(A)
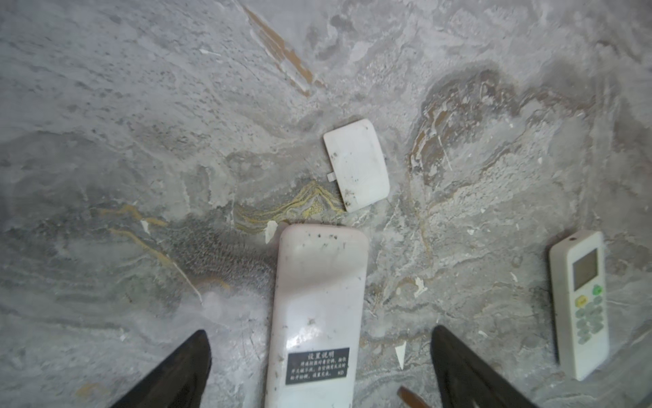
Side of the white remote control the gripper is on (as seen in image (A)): left
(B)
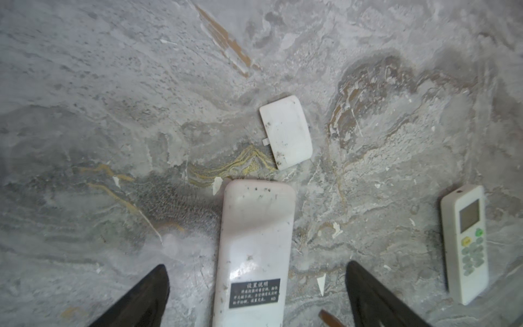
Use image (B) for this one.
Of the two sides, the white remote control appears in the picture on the right.
